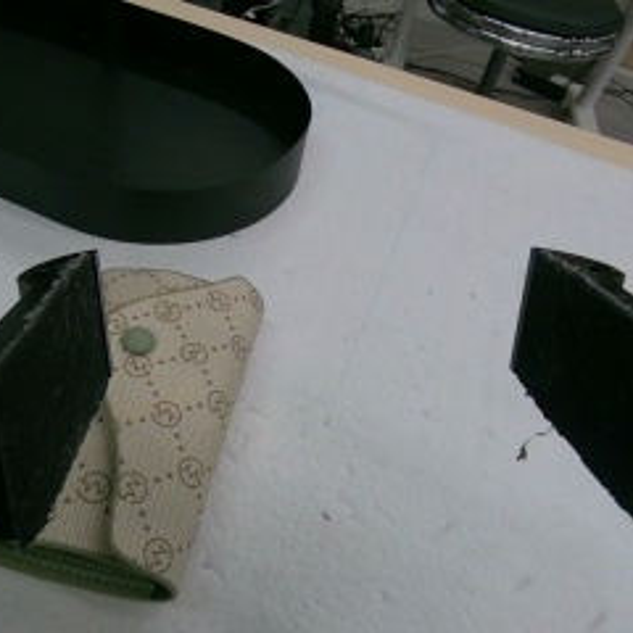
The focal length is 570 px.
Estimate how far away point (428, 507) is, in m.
0.188
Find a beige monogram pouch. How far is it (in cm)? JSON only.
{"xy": [112, 544], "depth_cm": 14.0}
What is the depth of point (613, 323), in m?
0.084
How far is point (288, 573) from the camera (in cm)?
16.9
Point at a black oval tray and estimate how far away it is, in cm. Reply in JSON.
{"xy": [101, 112], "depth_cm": 31.4}
